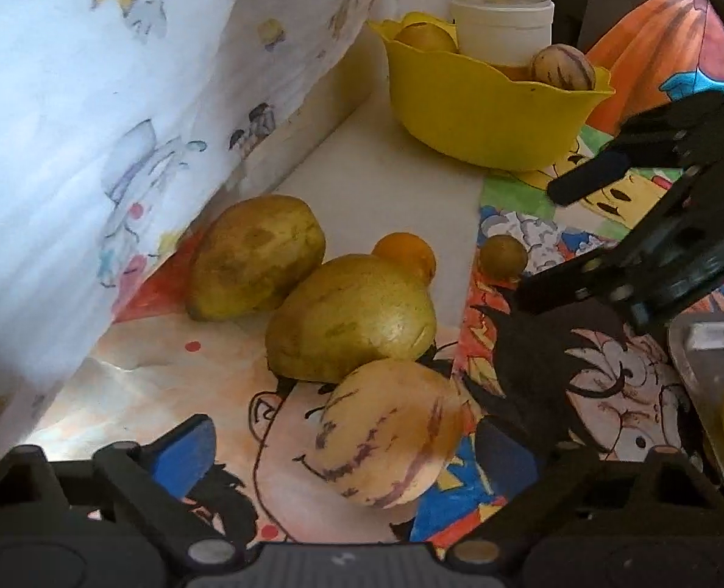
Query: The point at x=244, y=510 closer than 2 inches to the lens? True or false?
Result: false
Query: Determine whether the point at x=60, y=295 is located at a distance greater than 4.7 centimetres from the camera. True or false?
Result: true
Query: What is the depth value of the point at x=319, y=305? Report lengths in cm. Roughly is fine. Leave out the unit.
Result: 17
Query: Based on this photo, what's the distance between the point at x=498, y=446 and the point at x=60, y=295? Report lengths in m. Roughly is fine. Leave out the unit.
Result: 0.13
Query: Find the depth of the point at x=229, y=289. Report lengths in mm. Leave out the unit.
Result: 189
